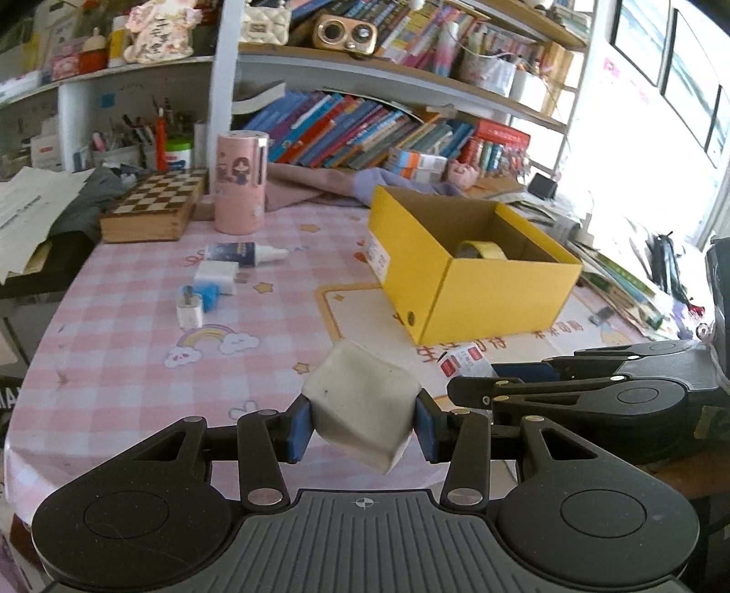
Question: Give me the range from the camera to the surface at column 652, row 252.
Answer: 140.9 cm

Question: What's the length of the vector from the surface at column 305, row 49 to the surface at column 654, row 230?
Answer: 209.6 cm

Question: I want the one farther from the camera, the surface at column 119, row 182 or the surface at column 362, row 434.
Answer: The surface at column 119, row 182

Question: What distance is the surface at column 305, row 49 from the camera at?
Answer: 52.7 cm

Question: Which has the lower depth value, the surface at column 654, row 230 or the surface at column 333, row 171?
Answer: The surface at column 333, row 171

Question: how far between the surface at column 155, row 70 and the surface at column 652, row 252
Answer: 236.3 cm

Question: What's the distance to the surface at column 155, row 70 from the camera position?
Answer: 62.0 cm

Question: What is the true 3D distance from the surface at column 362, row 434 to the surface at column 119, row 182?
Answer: 69.6 cm

